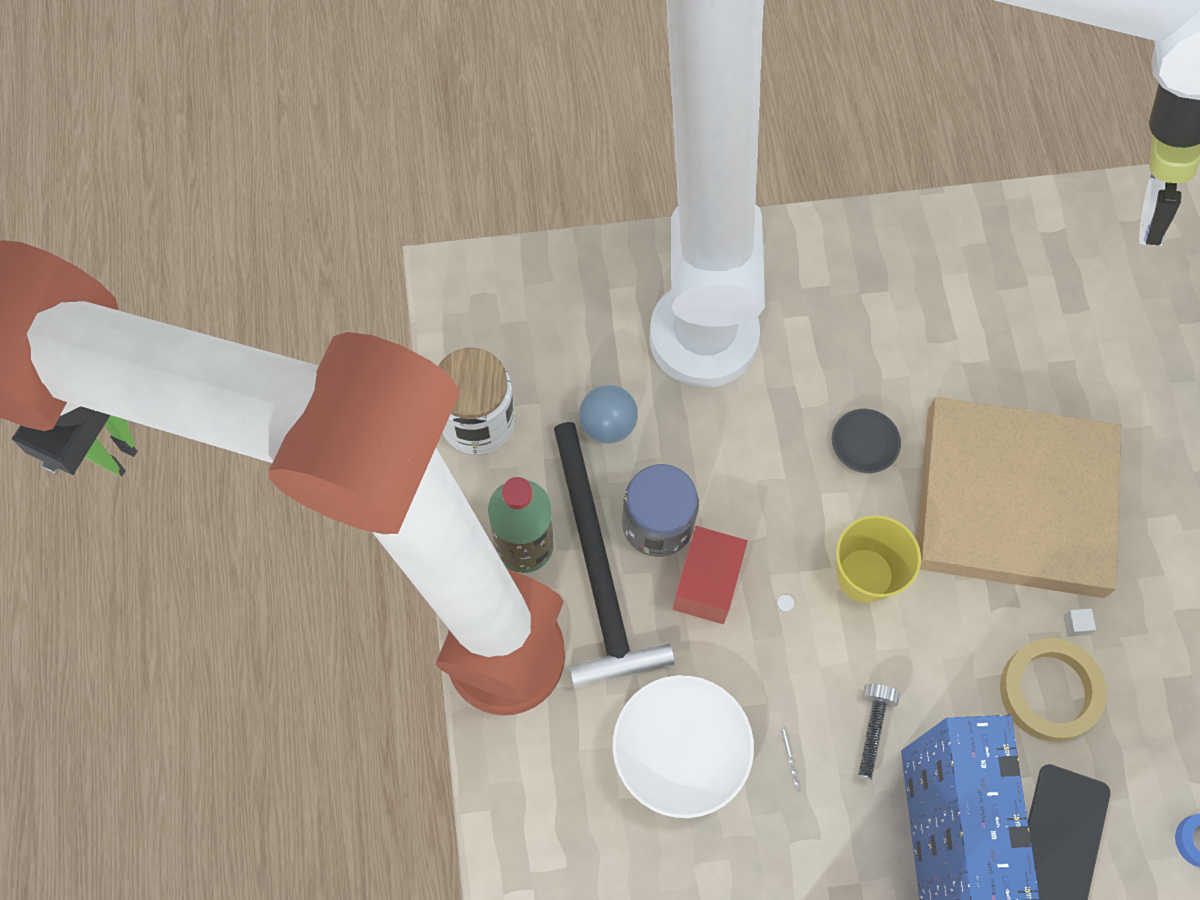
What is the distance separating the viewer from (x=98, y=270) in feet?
8.595

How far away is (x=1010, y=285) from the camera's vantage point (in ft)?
5.527

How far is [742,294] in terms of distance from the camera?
1431 millimetres

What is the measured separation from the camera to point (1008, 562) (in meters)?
1.522

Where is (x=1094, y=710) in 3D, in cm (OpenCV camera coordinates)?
(52.1, 27.5, 148.1)

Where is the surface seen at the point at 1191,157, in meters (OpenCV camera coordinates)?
(0.523, -0.258, 1.242)

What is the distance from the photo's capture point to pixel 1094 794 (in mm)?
1466

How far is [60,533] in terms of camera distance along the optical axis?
8.000 ft

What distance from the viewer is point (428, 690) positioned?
2.348 m

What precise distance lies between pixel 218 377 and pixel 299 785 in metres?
1.477

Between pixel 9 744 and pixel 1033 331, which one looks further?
pixel 9 744

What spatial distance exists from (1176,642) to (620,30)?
1.765 metres

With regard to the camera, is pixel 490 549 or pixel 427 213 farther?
pixel 427 213

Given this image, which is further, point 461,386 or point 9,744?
point 9,744

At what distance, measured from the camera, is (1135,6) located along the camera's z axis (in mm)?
1070

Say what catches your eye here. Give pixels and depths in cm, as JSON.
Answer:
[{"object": "bottle", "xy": [521, 524], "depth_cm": 142.0}, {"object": "bolt", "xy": [875, 724], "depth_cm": 147.1}]

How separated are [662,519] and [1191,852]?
0.637 m

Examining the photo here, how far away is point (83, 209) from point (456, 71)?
2.506 ft
